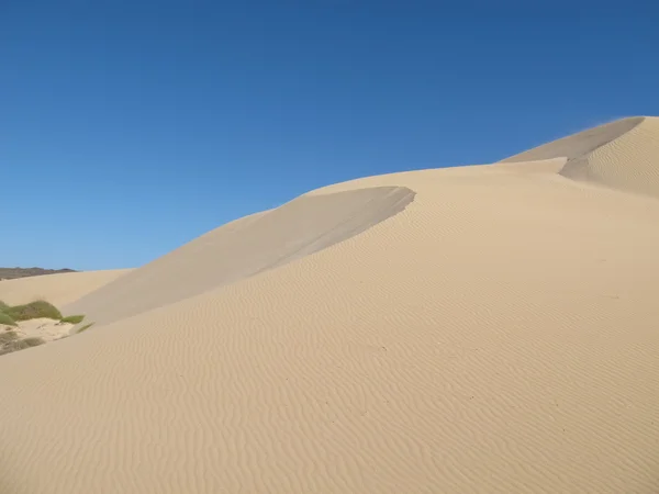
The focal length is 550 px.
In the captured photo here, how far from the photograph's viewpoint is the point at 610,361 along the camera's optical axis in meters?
6.77

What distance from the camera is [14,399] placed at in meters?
7.37

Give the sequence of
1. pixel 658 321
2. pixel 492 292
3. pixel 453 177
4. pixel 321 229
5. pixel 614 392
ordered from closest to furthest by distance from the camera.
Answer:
1. pixel 614 392
2. pixel 658 321
3. pixel 492 292
4. pixel 321 229
5. pixel 453 177

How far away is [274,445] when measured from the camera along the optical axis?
547 centimetres

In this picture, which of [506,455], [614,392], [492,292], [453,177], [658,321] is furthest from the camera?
[453,177]

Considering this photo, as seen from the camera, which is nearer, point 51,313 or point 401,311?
point 401,311

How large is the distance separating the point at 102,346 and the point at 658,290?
377 inches

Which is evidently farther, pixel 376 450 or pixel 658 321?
pixel 658 321

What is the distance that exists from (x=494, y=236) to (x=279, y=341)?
6.73 m

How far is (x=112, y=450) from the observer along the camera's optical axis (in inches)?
220

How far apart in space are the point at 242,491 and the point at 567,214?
14199mm

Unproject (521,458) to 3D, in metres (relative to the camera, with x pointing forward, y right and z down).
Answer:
(4.93, 1.73, 1.90)

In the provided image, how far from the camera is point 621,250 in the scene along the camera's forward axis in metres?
12.5

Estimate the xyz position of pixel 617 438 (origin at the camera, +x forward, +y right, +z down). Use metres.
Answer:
(5.19, 2.74, 1.82)

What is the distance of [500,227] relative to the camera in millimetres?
13586

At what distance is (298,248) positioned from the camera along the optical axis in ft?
59.4

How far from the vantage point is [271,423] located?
592 cm

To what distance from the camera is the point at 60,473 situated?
524 cm

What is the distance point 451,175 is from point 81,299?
66.1ft

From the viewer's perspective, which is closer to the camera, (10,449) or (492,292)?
(10,449)

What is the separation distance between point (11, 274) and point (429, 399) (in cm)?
5941

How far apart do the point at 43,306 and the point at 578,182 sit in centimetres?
2314

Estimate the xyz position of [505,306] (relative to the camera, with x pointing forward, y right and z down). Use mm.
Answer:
(8750, 2819, 957)
